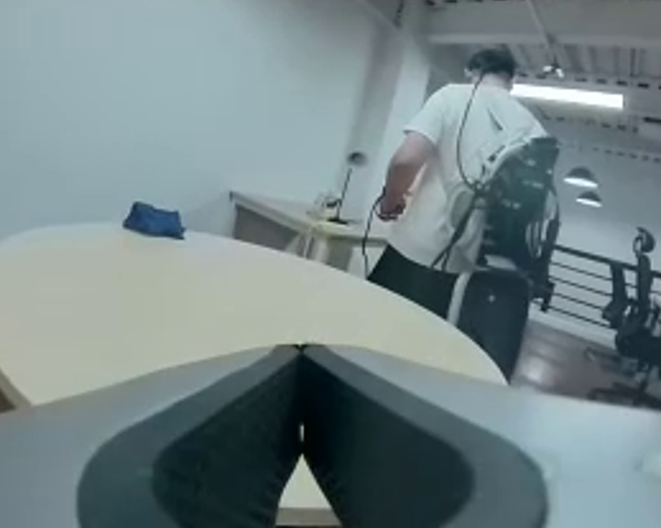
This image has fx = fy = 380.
Between pixel (404, 108) and pixel (67, 77), the object deeper in the scene is pixel (404, 108).
The estimated depth of pixel (511, 26) from the camera is 253 cm.
Pixel (621, 225) appears at a camera distance of 406 cm.
